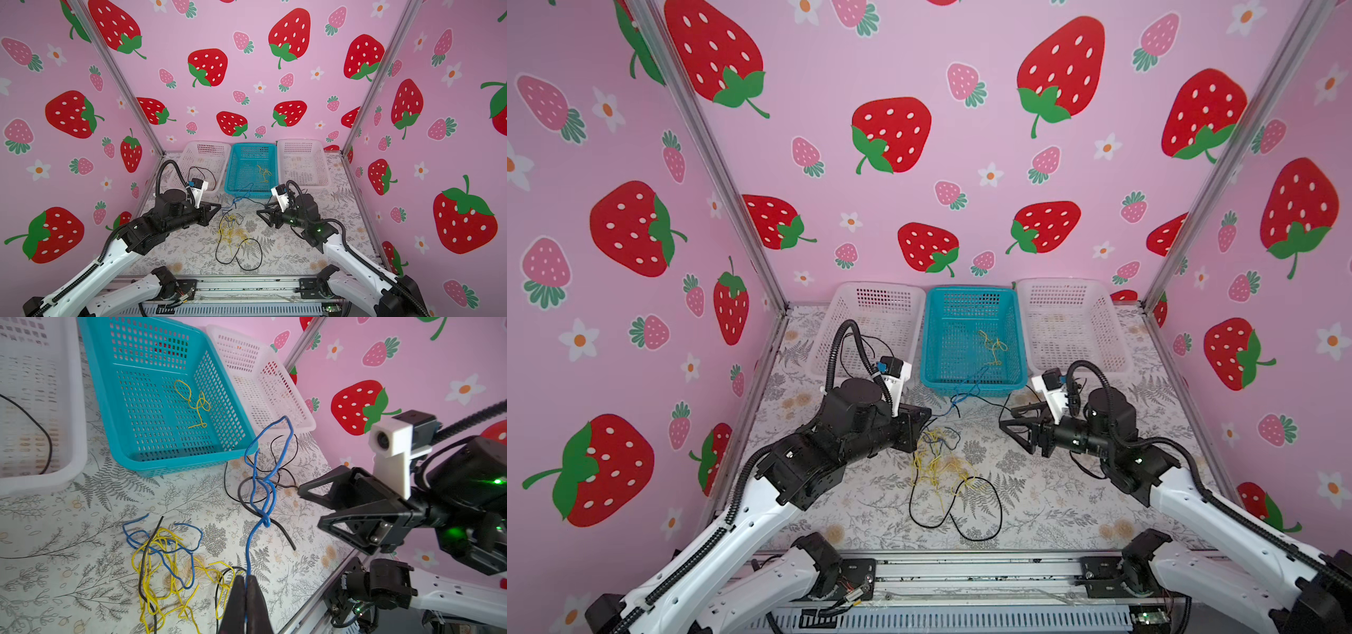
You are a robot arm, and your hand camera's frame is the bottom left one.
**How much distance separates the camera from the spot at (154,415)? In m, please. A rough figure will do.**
0.41

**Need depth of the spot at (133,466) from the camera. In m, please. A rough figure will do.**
0.24

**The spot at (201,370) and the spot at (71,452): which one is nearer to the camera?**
spot at (71,452)

